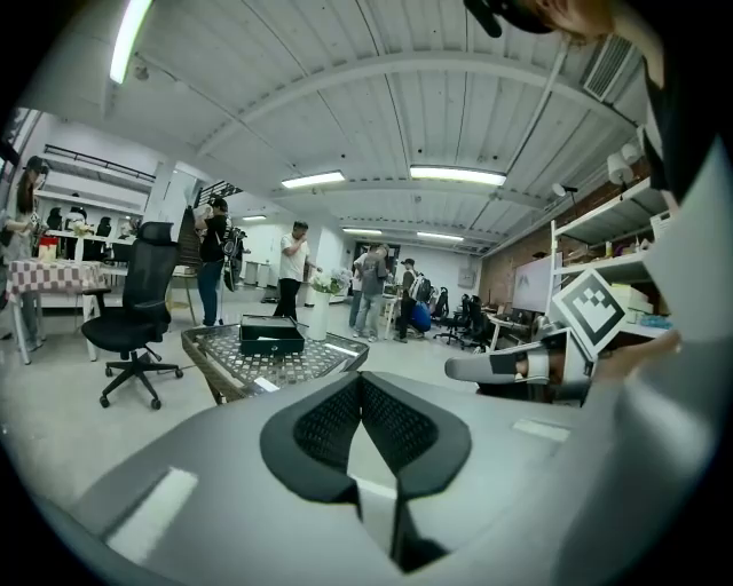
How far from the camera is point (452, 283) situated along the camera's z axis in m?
4.777

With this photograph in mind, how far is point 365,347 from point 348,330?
8.422 feet

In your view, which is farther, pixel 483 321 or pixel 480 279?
pixel 480 279

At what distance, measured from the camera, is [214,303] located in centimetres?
189.7

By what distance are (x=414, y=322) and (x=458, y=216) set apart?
2709 millimetres

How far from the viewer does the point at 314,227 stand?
4.724 meters

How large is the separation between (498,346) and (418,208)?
132.32 inches

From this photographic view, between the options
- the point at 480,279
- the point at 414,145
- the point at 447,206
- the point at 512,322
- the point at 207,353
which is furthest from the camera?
the point at 480,279

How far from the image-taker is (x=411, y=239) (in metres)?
4.913

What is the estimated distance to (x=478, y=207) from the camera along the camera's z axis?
2.951 meters

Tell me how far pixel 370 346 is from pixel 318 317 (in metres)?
2.050

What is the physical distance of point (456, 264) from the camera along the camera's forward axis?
4778 millimetres

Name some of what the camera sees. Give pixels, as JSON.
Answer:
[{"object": "box", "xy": [272, 335]}]

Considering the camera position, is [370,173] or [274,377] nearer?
[274,377]

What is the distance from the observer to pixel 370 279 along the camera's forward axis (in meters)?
2.846

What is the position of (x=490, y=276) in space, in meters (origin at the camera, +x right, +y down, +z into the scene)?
(3.783, -0.386, 4.348)

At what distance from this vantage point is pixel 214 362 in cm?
42.6

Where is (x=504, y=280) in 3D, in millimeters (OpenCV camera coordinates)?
(3500, -211, 3510)
